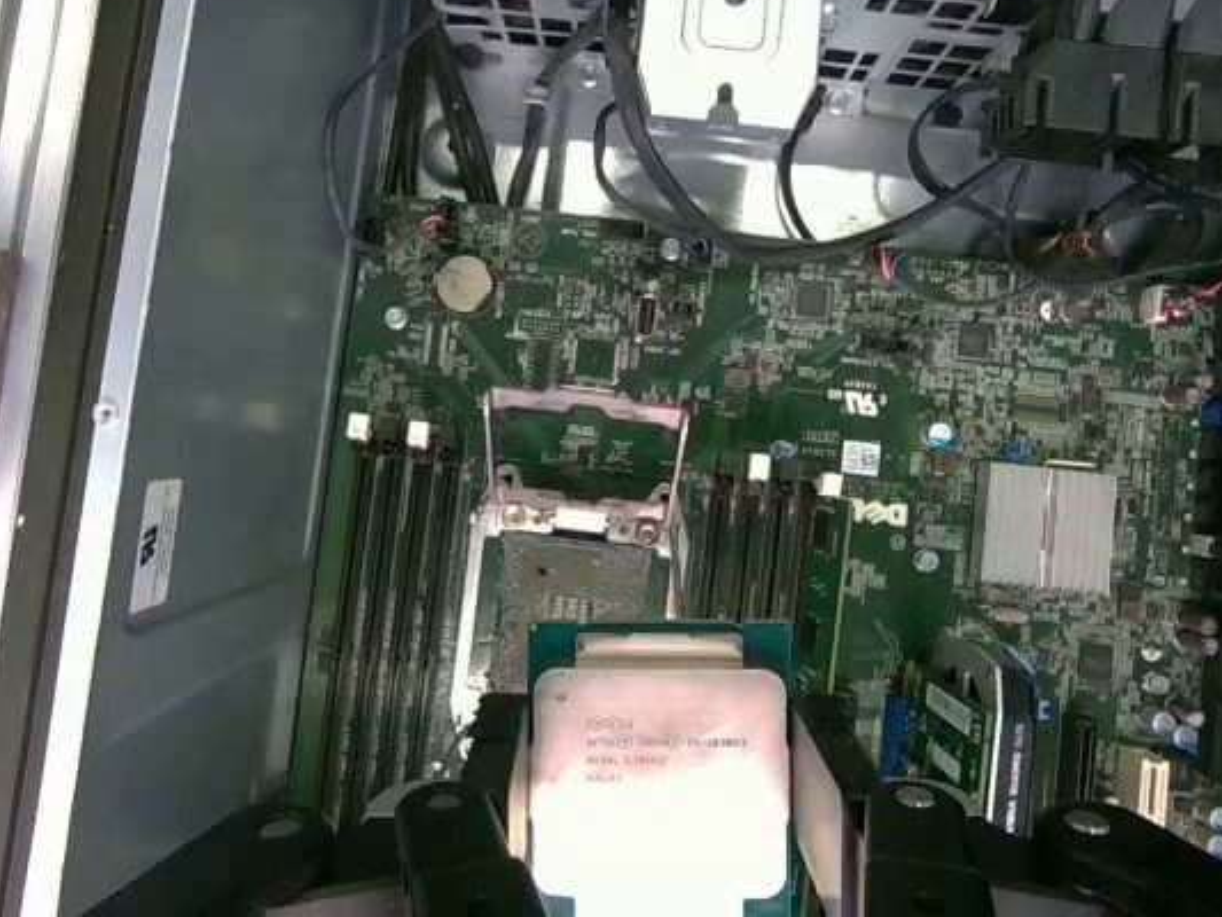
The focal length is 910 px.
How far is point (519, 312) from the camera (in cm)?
32.4
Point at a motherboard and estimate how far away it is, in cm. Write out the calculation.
Pixel: (611, 422)
Edges: (327, 504), (1206, 589)
Apparent size = sqrt((1206 - 327)^2 + (589 - 504)^2) = 883 px
True size: about 30.7 cm
Distance = focal length * true size / apparent size = 910 * 30.7 / 883 = 31.6 cm
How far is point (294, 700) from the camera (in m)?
0.315
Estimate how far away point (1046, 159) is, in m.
0.274
